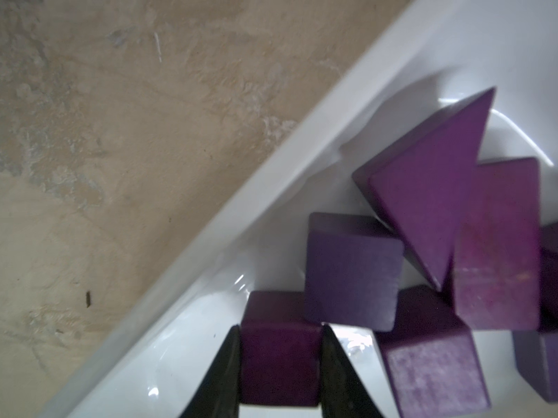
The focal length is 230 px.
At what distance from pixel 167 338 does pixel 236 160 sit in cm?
9.4

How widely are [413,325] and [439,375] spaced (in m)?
0.015

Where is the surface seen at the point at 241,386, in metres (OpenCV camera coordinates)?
(-0.013, 0.057, 0.082)

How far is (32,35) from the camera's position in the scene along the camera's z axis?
11.1 cm

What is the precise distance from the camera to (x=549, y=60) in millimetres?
79

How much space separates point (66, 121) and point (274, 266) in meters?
0.123

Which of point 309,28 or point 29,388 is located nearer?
point 309,28

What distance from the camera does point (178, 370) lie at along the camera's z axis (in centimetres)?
12.7

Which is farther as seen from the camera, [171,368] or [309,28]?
[171,368]

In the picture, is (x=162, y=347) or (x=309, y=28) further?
(x=162, y=347)

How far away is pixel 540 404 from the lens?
0.100 meters

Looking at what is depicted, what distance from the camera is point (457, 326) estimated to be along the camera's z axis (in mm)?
76

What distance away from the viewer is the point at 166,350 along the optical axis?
12.6 centimetres

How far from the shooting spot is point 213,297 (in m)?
0.116

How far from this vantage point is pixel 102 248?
125 mm

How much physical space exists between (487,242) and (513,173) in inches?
0.90

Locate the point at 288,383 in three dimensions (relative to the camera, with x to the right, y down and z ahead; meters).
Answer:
(0.003, 0.056, 0.081)

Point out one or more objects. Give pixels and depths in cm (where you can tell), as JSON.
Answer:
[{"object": "white plastic oblong storage bin", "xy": [284, 173]}, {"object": "dark-purple wooden cube", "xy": [280, 364], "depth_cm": 8.1}]
